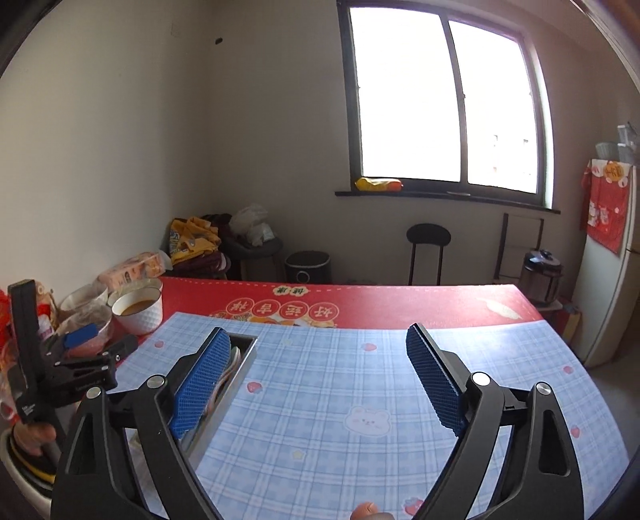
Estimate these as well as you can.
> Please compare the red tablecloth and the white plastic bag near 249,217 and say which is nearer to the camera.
the red tablecloth
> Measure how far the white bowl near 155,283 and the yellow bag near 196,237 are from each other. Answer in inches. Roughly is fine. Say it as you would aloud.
sixteen inches
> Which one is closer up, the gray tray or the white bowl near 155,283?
the gray tray
